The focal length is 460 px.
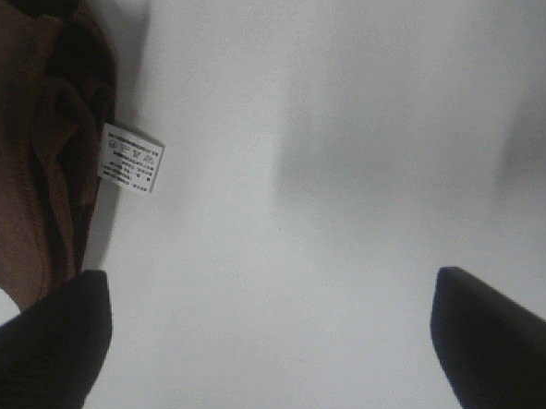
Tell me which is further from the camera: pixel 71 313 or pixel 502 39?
pixel 502 39

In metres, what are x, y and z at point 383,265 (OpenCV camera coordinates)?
(0.046, 0.025, 0.195)

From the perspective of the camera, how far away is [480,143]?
169mm

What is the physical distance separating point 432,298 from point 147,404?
0.17 metres

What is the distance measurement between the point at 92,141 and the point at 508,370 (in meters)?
0.18

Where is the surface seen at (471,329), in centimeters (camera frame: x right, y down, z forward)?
(4.3, 2.7, 10.3)

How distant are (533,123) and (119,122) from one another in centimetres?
16.8

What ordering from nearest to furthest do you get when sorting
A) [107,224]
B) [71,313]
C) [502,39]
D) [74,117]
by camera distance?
[71,313], [502,39], [74,117], [107,224]

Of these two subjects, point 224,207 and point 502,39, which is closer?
point 502,39

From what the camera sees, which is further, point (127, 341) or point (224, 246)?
point (127, 341)

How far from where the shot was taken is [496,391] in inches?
3.74

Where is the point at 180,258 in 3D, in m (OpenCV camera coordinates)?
(-0.045, 0.026, 0.225)

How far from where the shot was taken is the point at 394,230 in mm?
189

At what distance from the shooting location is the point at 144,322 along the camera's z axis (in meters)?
0.24

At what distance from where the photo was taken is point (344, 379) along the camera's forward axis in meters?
0.22

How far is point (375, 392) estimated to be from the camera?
21.6 cm

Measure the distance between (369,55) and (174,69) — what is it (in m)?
0.08

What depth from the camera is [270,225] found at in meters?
0.20

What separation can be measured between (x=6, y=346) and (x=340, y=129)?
135 millimetres

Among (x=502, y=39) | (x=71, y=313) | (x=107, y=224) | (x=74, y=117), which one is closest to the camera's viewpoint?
(x=71, y=313)

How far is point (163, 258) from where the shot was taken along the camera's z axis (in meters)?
0.23

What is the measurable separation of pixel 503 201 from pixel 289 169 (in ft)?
0.27

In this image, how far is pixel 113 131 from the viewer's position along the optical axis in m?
0.21
